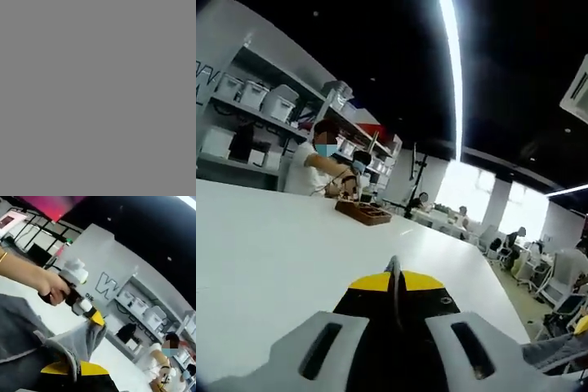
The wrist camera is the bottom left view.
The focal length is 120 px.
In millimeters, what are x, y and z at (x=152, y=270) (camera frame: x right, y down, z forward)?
(1424, -625, 2892)

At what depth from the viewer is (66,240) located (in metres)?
3.61

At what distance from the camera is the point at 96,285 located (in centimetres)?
289.1

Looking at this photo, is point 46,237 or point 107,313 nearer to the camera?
point 107,313

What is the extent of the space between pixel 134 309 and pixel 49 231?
3.80 meters

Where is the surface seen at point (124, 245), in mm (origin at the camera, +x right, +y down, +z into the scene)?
(761, -1292, 3040)

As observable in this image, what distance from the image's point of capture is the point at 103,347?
78.5 cm

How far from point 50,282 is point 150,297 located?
2531mm

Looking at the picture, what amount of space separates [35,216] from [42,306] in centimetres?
534.3

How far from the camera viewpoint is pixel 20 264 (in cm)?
22.2

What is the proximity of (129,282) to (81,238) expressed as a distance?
5.260ft

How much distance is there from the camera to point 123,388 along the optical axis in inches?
16.85

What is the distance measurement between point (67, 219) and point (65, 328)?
421.6 centimetres

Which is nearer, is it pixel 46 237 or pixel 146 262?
pixel 146 262

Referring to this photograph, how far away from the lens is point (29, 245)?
3.70 m

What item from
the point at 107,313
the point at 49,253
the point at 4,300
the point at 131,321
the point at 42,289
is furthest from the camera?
the point at 49,253

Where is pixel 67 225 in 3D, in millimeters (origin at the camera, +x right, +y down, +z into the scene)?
(-919, -2390, 3696)

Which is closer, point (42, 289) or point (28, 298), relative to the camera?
point (42, 289)

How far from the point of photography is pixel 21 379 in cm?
14.8

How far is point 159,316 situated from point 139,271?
1.23 metres

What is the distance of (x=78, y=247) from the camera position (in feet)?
9.51

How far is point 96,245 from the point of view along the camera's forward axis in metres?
2.93

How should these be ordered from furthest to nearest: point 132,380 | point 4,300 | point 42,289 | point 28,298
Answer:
point 132,380
point 28,298
point 4,300
point 42,289
